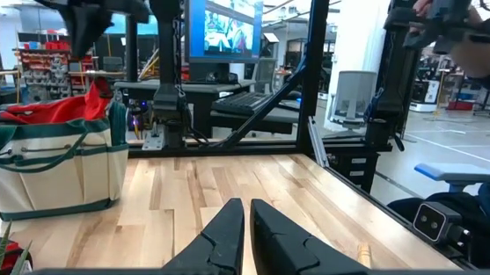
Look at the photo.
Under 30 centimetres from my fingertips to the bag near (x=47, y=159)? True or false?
False.
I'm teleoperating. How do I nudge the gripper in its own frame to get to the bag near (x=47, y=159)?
24.0 centimetres left, 7.0 centimetres down, 25.3 centimetres forward.
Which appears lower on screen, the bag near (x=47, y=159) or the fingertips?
The fingertips.
